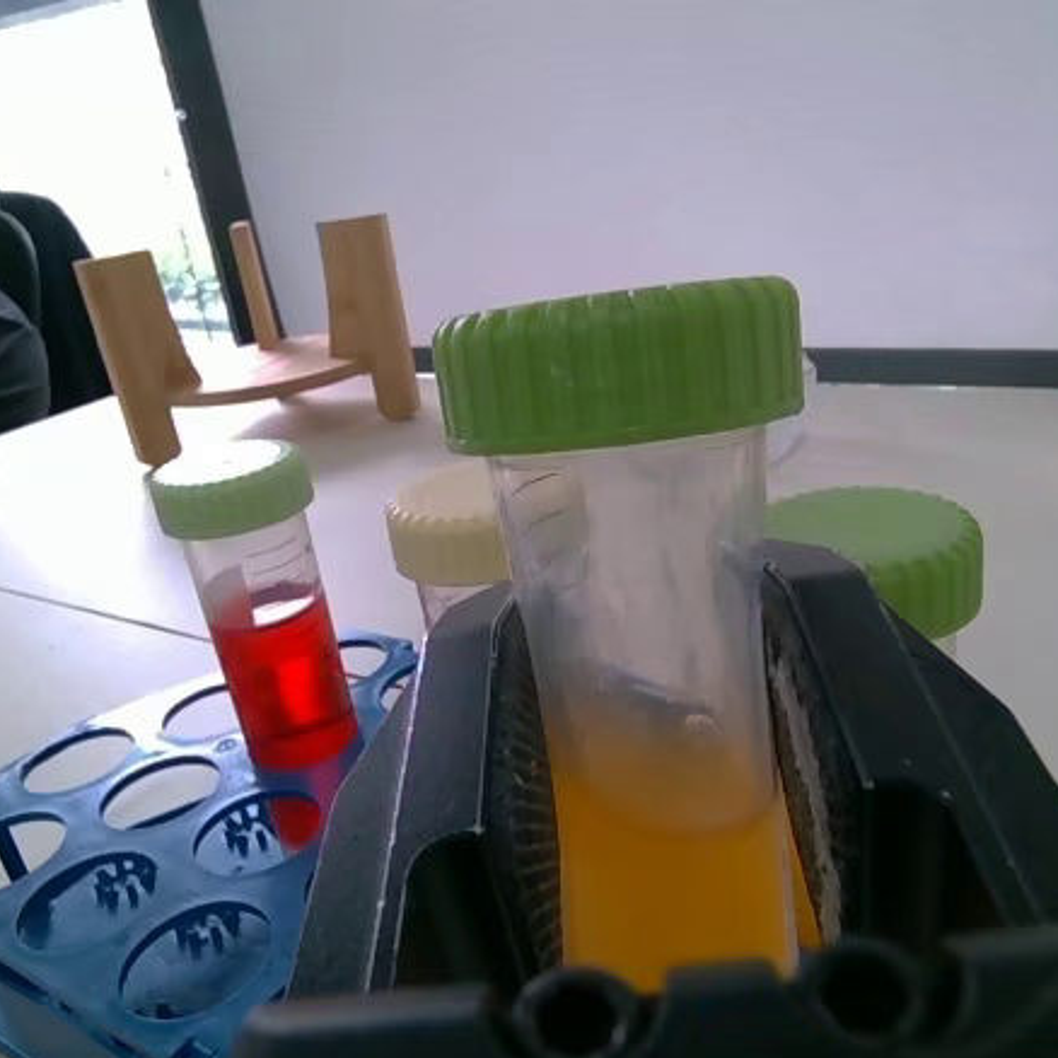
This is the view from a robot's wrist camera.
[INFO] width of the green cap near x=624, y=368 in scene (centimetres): 1.2
